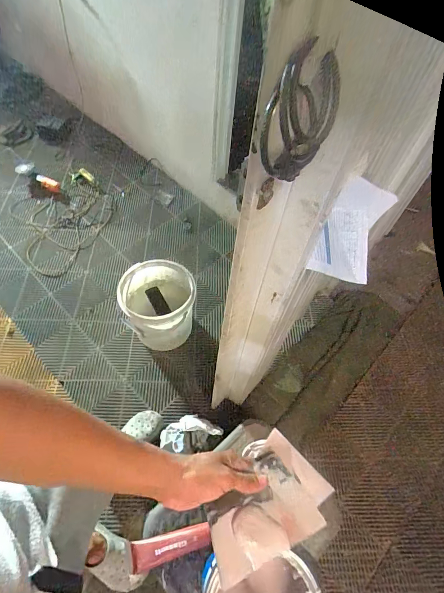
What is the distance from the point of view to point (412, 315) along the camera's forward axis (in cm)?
160.6

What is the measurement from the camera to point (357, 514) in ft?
3.900

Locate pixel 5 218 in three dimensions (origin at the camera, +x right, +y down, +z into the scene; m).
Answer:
(-1.205, -0.434, 1.822)

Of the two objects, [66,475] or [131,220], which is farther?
[131,220]

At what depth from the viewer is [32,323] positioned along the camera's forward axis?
1533mm

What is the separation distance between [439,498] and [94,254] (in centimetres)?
188.8

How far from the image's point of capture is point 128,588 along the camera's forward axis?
1.041 m

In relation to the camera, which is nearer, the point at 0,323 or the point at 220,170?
the point at 0,323

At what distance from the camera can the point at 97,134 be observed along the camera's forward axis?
2115 mm

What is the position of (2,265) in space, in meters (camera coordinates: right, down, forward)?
(-1.120, -0.159, 1.668)

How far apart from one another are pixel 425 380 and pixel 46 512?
1.525 m

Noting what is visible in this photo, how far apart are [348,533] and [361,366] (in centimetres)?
65.2

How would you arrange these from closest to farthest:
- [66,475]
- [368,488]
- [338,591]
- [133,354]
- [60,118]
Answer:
[66,475] < [338,591] < [368,488] < [133,354] < [60,118]

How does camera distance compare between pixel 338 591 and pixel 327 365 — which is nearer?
pixel 338 591

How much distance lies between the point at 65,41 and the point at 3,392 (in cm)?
261.9

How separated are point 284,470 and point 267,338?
0.392m

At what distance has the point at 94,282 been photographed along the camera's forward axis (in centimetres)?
166.5

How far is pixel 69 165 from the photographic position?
2109mm

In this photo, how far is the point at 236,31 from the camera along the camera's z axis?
123.7 centimetres

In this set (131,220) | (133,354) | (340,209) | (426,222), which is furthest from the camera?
(131,220)

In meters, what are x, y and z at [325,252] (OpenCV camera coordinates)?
(0.164, -0.069, 0.519)

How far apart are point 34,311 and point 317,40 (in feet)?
5.375

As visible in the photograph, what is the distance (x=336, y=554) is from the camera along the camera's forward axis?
1145mm
